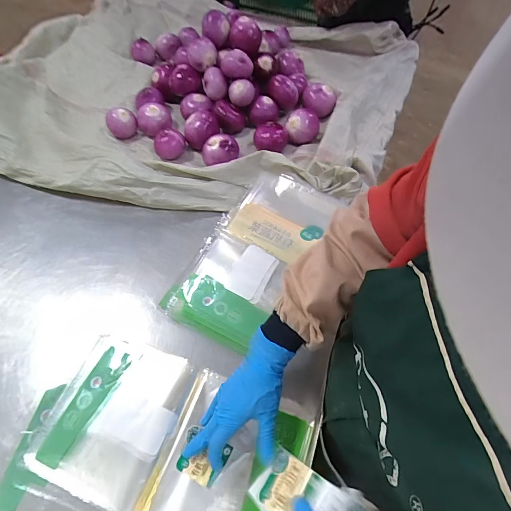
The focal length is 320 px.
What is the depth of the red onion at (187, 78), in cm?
81.3
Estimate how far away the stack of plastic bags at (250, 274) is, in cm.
63.1
